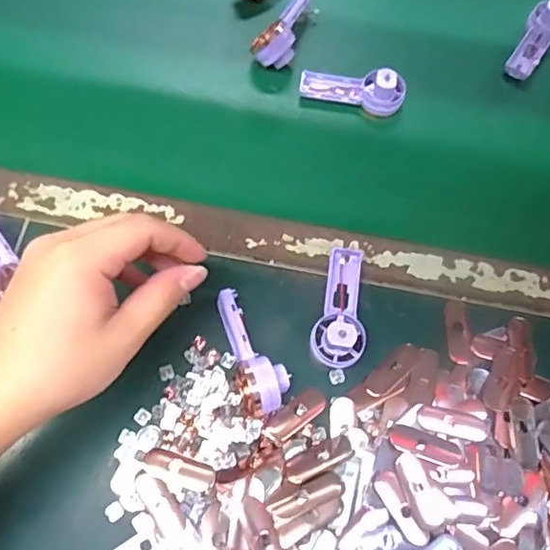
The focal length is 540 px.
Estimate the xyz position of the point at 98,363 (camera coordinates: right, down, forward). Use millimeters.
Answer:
(-97, 49, 293)

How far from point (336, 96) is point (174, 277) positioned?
0.263 meters

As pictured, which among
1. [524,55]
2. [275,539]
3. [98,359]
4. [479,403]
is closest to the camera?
[98,359]

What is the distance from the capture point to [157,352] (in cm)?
40.0

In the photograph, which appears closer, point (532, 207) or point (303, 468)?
point (303, 468)

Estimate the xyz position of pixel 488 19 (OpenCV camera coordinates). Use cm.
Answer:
(23.1, -27.6, 59.8)

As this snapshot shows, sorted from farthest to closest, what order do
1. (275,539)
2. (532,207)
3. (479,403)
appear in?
(532,207)
(479,403)
(275,539)

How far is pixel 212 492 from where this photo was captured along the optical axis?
0.363 m

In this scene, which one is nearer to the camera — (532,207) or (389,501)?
(389,501)

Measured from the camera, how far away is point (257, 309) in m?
0.419

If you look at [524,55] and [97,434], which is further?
[524,55]

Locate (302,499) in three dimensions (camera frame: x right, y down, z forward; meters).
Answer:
(0.019, 0.153, 0.363)

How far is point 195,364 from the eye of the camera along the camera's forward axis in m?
0.398

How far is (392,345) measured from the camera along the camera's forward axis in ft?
1.352

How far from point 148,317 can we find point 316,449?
0.515 feet

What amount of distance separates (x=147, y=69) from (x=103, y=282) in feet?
1.032

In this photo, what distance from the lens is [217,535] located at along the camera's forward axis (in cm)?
35.1

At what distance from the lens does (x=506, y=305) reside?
0.428 meters

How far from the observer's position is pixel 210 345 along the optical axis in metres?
0.405

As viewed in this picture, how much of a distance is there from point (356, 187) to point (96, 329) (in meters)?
0.295

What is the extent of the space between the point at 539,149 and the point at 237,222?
0.908 ft

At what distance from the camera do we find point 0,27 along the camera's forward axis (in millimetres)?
527

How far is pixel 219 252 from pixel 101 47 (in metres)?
0.256
